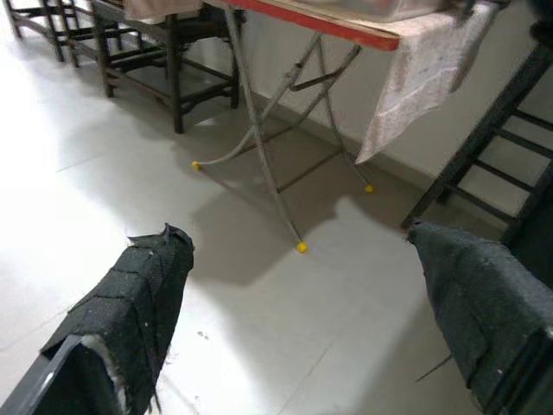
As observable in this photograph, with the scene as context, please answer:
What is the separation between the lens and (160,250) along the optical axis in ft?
0.28

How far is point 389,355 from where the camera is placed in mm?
920

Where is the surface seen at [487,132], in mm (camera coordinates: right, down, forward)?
(579, -204, 984)

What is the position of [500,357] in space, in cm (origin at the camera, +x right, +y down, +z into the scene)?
(4.1, 2.9, 6.6)

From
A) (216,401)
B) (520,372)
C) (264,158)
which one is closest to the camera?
(520,372)

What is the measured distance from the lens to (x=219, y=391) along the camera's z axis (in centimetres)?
80.8

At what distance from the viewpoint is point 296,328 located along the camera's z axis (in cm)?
94.2

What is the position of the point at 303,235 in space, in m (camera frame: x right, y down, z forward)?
(0.078, 0.102, 1.198)

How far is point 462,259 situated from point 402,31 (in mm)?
538

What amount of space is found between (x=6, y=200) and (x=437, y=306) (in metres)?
1.40

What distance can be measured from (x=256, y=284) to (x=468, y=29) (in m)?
0.81

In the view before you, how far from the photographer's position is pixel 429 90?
0.73 metres

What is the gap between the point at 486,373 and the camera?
6.9 centimetres

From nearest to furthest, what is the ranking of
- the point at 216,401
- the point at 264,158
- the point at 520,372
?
the point at 520,372 → the point at 216,401 → the point at 264,158

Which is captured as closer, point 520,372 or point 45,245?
point 520,372

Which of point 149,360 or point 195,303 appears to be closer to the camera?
point 149,360

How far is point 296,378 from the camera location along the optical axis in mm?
852

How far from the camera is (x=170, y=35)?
1260mm

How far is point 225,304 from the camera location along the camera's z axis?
968mm

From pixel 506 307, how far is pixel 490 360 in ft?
0.04

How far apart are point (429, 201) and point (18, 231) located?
130.1cm

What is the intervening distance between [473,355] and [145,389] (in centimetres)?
6.9

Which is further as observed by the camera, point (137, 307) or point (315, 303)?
point (315, 303)
